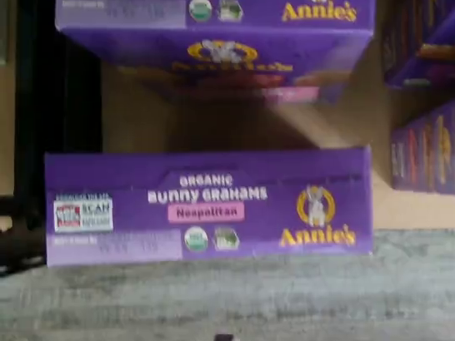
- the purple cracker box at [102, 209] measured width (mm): 43
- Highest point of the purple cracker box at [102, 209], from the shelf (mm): 204
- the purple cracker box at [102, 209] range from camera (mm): 209
